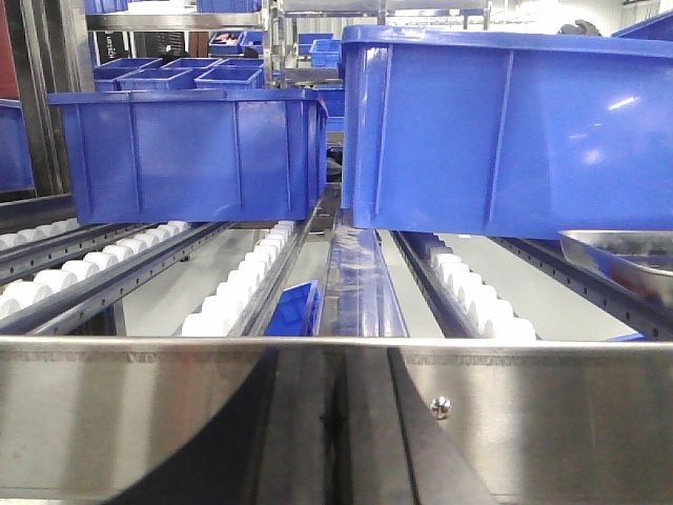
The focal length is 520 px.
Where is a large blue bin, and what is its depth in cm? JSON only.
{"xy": [505, 136], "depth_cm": 45.0}
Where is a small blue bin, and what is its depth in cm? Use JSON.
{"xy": [188, 157], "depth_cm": 68.1}
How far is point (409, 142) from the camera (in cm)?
45.6
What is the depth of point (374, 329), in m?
0.296
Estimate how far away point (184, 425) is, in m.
0.200
